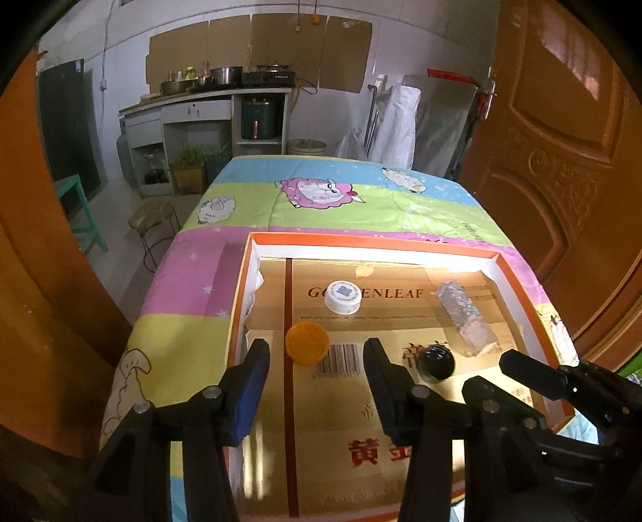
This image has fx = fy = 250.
- Set the gripper width for the white cap at (342, 296): how wide is it? Report lengths in millimeters.
- 31 millimeters
- Estimate the orange cap at (306, 343)'s real width, not how big it looks in the image. Report lengths in millimeters.
- Looks like 32 millimeters.
- Depth-wise, the shallow orange-rimmed tray at (360, 241) or the white cap at (342, 296): which comes first?
- Should be the white cap.
- Please identify which of the bright cartoon quilt at (321, 192) and the orange cap at (306, 343) is nearest the camera.
- The orange cap, by the look of it.
- What's farther from the viewpoint: the black cap at (437, 363) or the round stool at (152, 217)?
- The round stool is farther.
